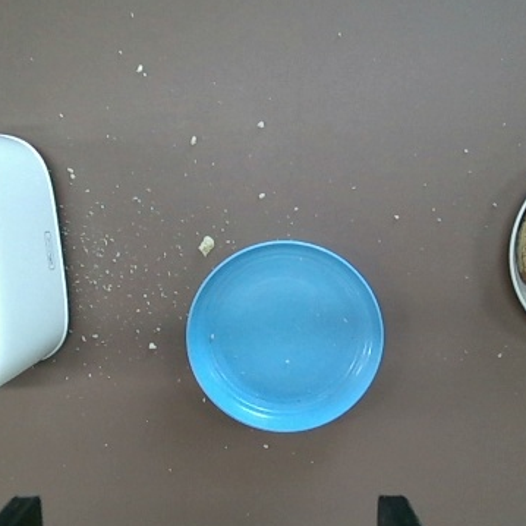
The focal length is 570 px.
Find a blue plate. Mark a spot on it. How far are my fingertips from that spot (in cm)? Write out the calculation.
Where the fingertips would meet: at (212, 508), depth ≈ 16.4 cm
Blue plate: at (283, 320), depth ≈ 58.7 cm
Ahead = object depth − fingertip depth = 58.7 − 16.4 = 42.3 cm
Right of the fingertips ≈ 4.7 cm
Down from the fingertips ≈ -3.5 cm
Straight-line distance = √(ahead² + right² + down²) = √(42.3² + 4.7² + (-3.5)²) = 42.7 cm
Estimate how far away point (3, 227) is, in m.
0.459
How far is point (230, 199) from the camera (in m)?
0.575
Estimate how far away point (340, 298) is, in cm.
57.8
